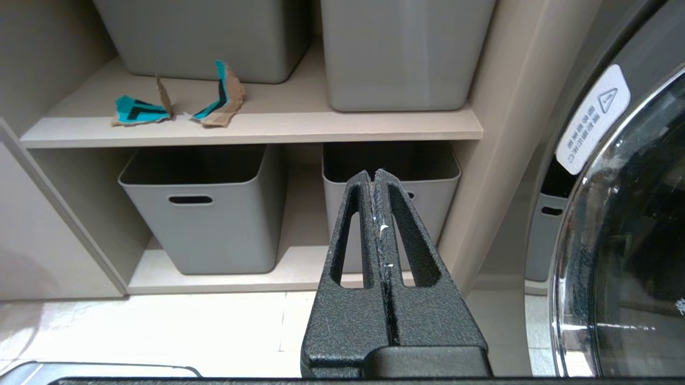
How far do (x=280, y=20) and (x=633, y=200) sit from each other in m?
0.55

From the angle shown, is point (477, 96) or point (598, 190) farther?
point (477, 96)

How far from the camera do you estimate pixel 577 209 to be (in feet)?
1.08

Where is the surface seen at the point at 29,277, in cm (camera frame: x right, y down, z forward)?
(-66.5, 17.9, 72.0)

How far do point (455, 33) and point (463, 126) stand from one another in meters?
0.14

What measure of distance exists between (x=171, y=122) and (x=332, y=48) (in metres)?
0.29

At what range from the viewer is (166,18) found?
1.918ft

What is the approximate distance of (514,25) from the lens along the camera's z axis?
0.44 m

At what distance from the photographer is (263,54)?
0.61 m

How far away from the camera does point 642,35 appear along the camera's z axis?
266 millimetres

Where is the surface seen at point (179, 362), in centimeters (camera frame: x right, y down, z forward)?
(-34.5, 35.7, 72.0)

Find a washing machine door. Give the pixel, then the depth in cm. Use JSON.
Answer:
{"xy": [616, 241], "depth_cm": 31.3}

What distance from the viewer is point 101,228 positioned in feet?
2.31

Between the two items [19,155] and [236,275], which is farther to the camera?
[236,275]

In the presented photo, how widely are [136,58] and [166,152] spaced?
20.2cm

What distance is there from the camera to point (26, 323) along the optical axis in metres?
0.77

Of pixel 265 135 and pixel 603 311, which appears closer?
pixel 603 311

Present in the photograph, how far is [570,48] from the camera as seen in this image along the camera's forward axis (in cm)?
39.2
